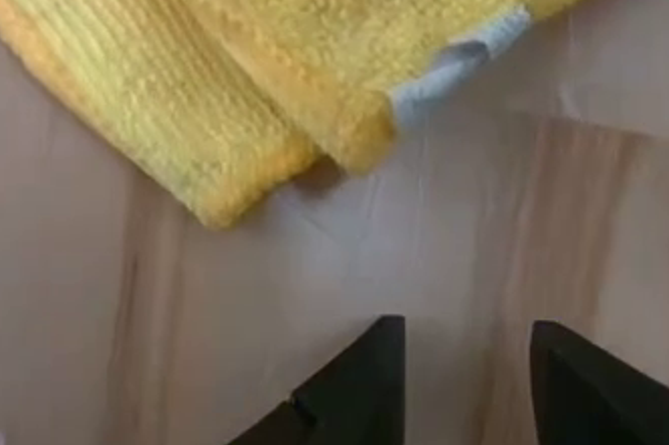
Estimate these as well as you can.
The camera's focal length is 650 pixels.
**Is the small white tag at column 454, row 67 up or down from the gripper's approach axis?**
Up.

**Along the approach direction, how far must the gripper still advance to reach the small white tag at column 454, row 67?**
~0.010 metres.

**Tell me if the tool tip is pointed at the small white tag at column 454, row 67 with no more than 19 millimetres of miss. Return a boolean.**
False

